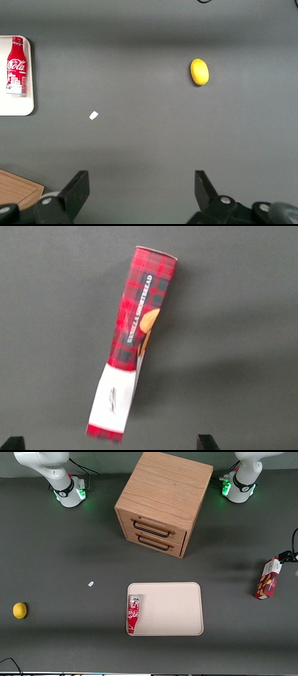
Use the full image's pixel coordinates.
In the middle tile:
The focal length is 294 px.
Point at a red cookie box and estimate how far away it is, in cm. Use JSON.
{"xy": [134, 340], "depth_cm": 29.0}
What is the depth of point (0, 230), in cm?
37.1
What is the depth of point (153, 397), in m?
0.411
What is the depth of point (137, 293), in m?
0.274
